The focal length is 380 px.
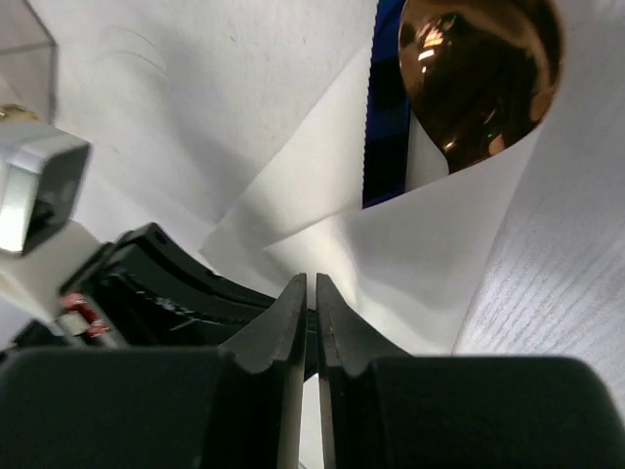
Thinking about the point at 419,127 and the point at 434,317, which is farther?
the point at 434,317

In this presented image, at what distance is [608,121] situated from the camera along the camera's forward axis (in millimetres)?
90

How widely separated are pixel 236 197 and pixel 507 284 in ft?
0.467

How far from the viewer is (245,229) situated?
0.728 feet

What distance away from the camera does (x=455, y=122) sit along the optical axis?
4.45 inches

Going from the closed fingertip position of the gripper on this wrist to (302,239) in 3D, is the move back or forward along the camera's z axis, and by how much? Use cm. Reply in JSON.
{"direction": "forward", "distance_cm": 4.3}

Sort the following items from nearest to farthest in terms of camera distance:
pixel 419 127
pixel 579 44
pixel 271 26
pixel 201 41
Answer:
pixel 579 44 → pixel 419 127 → pixel 271 26 → pixel 201 41

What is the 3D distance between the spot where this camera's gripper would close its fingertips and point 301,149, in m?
0.056

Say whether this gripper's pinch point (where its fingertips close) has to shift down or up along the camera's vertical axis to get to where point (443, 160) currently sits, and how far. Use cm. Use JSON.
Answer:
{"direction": "up", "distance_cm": 4.2}

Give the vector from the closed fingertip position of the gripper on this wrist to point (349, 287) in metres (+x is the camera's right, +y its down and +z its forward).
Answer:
(0.020, 0.009, 0.040)

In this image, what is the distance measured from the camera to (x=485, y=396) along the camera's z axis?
0.030m

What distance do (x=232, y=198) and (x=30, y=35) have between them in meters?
0.190

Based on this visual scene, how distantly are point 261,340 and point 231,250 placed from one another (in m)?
0.169

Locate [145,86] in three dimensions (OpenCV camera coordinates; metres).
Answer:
(-0.094, -0.084, 0.213)

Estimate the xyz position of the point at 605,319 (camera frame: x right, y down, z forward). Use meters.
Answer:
(0.092, 0.027, 0.115)

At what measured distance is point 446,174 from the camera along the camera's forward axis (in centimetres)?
12.4

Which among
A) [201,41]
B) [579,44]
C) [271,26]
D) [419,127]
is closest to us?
[579,44]

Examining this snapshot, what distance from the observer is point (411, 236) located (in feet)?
0.484

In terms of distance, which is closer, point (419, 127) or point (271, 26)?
point (419, 127)

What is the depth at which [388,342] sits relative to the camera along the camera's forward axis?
0.082 meters

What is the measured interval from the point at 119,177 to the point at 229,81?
180 millimetres

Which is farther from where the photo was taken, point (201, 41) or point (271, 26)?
point (201, 41)

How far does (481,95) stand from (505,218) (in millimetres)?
40

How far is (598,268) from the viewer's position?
0.109m

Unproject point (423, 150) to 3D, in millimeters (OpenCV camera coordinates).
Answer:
(37, -28, 125)

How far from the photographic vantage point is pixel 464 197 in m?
0.125
